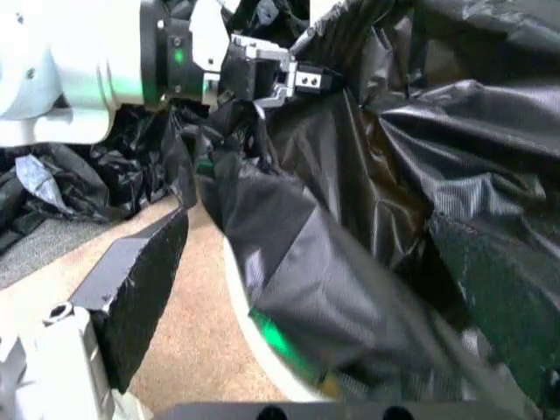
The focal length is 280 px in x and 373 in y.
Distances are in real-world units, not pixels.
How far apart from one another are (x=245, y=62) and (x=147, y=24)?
0.08 metres

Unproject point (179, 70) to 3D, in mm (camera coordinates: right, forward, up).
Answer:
(-79, 232, 88)

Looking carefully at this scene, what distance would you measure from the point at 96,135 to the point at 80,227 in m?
0.64

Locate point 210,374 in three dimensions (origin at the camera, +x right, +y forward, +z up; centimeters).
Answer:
(-11.6, 49.3, -20.8)

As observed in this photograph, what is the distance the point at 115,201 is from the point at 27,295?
240 millimetres

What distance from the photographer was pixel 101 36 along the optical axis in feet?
0.68

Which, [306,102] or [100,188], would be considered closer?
[306,102]

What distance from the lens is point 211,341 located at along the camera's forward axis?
1.730ft

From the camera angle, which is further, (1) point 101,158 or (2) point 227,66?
(1) point 101,158

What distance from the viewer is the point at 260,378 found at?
1.575ft

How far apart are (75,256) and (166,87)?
62.7 centimetres

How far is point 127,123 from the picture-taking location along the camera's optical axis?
77.4 cm

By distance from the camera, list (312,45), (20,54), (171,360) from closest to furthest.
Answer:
(20,54) → (312,45) → (171,360)

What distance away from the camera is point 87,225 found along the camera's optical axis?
0.75m

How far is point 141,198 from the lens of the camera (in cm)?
75.7

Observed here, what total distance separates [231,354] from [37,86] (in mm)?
409

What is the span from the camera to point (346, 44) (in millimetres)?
278

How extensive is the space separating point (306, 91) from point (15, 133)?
240 millimetres

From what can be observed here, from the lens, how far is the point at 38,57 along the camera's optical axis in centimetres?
19.7

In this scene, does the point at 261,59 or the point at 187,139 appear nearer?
the point at 261,59

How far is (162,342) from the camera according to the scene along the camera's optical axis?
538mm

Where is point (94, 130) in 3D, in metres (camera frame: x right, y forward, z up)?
(-0.153, 0.238, 0.053)

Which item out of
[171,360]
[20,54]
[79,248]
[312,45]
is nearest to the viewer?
[20,54]
